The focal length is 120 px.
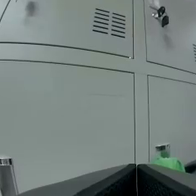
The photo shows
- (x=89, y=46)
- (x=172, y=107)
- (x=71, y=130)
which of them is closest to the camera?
(x=71, y=130)

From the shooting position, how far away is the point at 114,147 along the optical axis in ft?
0.686

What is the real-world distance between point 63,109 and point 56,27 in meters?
0.144

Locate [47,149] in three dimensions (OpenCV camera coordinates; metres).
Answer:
(-0.080, 0.078, 0.188)

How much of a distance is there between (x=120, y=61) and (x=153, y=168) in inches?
7.65

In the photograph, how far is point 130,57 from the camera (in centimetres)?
23.9

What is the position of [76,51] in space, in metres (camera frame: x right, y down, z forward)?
(-0.040, -0.081, 0.218)

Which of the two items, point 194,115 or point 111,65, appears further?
point 194,115

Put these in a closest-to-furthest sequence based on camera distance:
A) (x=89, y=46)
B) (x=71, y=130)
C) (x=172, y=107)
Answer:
(x=71, y=130), (x=89, y=46), (x=172, y=107)

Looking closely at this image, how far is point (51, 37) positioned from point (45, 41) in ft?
0.044

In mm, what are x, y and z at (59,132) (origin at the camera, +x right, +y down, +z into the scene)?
(-61, 52, 195)

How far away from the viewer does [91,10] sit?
23.5 centimetres

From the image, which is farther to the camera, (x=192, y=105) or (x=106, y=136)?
(x=192, y=105)

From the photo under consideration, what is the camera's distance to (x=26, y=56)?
0.200m

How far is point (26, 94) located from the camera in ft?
0.632

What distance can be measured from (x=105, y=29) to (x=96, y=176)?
0.805 feet

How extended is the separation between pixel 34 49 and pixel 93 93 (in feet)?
0.405

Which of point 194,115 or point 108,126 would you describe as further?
point 194,115

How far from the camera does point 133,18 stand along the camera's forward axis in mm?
255

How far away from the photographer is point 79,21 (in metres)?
0.226

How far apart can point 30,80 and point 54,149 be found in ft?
0.366

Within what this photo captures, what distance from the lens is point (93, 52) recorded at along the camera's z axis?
0.224 m

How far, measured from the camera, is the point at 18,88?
192 mm
